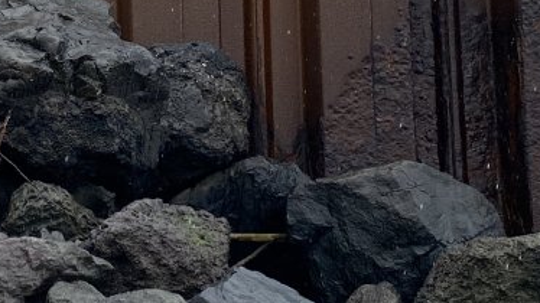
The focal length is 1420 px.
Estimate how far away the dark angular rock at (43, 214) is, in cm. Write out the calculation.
Endpoints: (6, 212), (98, 219)
True size ≈ 33.9 cm
Size in the image = √((98 − 6)² + (219 − 212)²) = 92 px
Distance = focal length × true size ÷ size in the image = 1420 × 33.9 ÷ 92 = 523.2 cm
